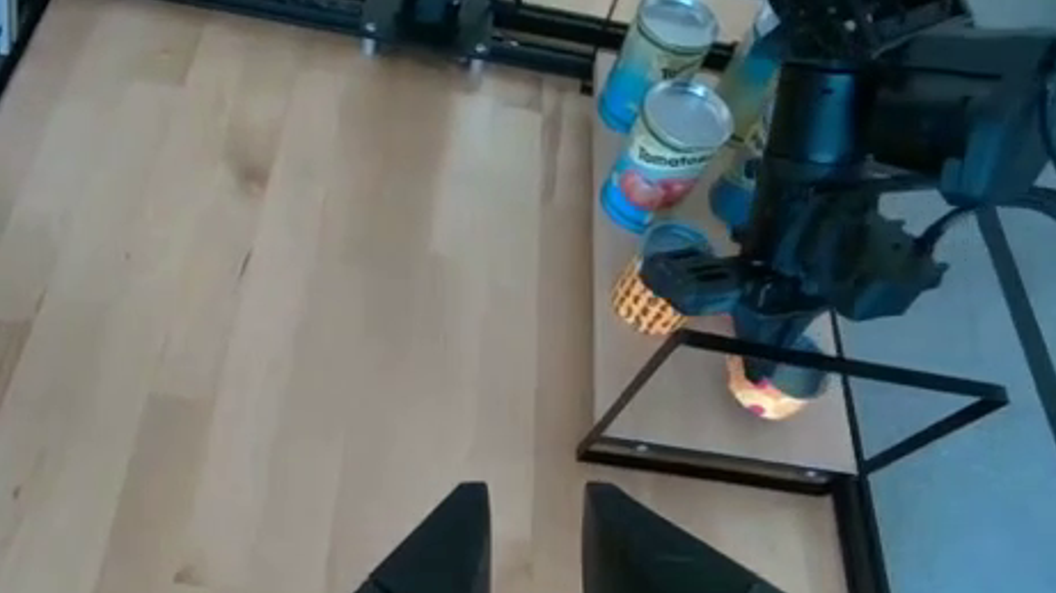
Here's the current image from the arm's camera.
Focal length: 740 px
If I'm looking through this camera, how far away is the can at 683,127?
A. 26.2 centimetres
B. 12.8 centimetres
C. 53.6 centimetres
C
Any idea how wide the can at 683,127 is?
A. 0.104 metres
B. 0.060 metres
B
